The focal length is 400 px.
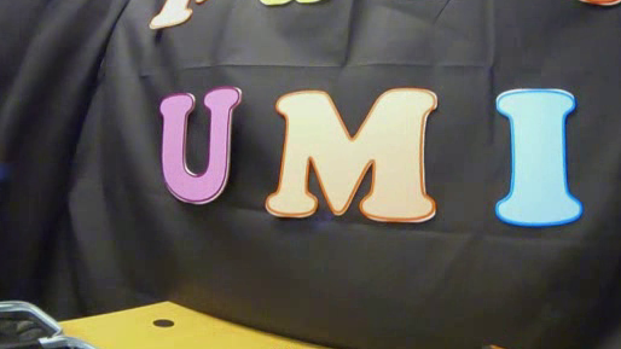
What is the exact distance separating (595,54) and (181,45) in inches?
10.95

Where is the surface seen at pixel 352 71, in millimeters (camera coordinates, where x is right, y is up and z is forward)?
(22, 66, 210)

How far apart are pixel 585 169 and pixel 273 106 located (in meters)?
0.17

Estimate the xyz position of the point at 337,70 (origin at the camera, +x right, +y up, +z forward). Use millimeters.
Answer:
(14, 67, 214)

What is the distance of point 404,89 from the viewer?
0.20 meters

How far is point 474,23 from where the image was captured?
18.9cm

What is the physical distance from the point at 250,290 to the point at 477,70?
0.21m

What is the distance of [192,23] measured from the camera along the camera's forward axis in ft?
0.90

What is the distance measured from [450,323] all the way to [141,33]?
34.9 centimetres

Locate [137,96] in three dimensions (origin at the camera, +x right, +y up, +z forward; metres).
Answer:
(-0.154, 0.076, 0.308)

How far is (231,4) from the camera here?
0.26 meters

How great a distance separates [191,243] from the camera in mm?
281

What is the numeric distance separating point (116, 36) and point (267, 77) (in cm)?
23.1

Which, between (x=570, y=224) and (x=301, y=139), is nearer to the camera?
(x=570, y=224)

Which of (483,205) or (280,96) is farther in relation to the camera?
(280,96)

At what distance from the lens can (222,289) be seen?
0.28 metres

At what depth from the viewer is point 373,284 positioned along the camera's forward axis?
0.657 ft

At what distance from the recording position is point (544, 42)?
171mm

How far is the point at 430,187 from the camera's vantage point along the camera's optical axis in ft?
0.60

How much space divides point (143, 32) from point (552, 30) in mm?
319

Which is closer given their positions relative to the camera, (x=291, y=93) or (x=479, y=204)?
(x=479, y=204)

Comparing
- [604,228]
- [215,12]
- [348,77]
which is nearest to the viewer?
[604,228]

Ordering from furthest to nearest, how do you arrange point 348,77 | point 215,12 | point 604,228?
point 215,12
point 348,77
point 604,228
